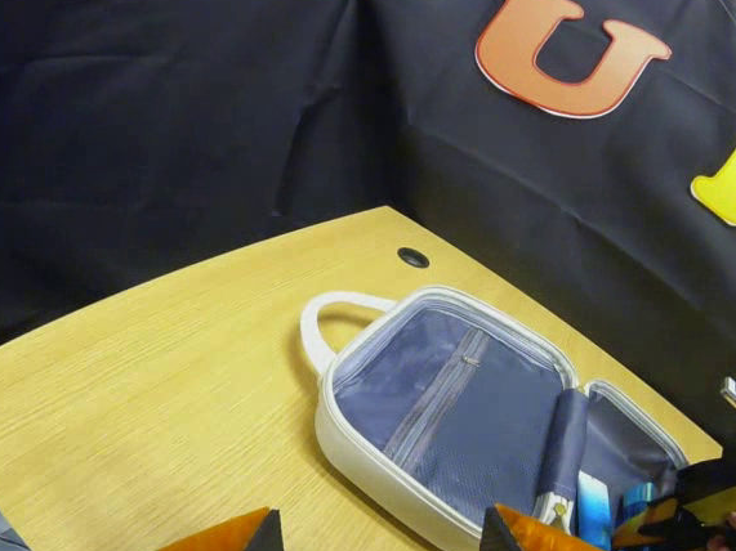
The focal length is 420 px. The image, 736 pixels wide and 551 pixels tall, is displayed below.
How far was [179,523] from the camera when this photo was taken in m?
0.197

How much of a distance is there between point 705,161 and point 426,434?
62.5cm

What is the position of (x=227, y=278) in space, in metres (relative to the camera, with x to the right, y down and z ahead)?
(-0.148, 0.000, 0.417)

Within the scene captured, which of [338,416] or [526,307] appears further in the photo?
[526,307]

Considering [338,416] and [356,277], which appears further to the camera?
[356,277]

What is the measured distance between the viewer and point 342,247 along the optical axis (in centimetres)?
56.5

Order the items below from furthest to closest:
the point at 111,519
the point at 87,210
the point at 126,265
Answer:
the point at 126,265
the point at 87,210
the point at 111,519

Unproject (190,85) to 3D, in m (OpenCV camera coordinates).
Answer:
(-0.281, -0.356, 0.545)

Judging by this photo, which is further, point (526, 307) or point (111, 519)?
point (526, 307)

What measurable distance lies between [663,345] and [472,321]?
0.430 m

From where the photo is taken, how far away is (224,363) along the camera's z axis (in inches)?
12.77

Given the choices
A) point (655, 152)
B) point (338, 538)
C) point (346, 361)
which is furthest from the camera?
point (655, 152)

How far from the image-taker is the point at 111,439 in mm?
226

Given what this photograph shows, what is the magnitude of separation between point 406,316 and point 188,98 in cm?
52.6

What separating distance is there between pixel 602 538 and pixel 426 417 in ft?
0.718

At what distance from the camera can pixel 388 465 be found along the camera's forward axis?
23.7 centimetres

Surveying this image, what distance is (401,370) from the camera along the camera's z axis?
1.112ft

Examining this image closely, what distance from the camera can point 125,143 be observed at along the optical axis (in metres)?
0.548

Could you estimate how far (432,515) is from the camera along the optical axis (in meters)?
0.221

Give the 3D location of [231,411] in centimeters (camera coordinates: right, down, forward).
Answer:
(-10.8, 11.5, 28.8)

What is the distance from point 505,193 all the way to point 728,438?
70.2 cm

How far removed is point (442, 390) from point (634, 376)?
1.609ft

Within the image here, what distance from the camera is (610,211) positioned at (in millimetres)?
574
